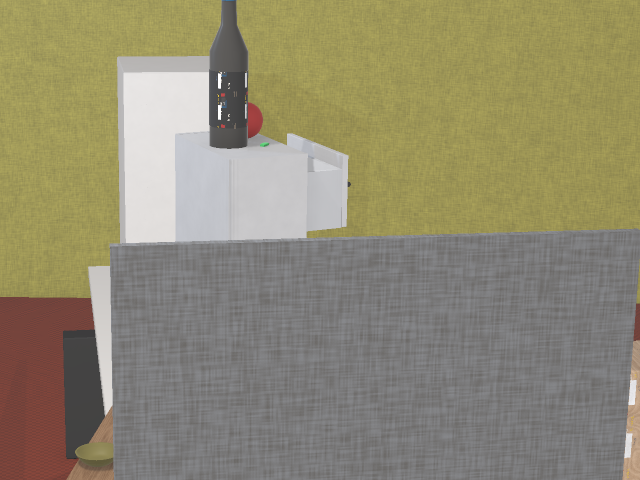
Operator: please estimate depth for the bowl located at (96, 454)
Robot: 2.99 metres.
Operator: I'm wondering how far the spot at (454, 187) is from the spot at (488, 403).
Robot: Estimated: 3.93 metres.
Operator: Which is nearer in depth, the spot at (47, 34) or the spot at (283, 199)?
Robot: Pretty sure it's the spot at (283, 199).
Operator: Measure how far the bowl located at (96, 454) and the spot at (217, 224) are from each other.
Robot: Just about 0.57 metres.
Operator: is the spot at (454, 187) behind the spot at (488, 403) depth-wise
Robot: Yes.
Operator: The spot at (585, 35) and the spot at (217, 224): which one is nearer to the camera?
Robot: The spot at (217, 224) is nearer the lens.
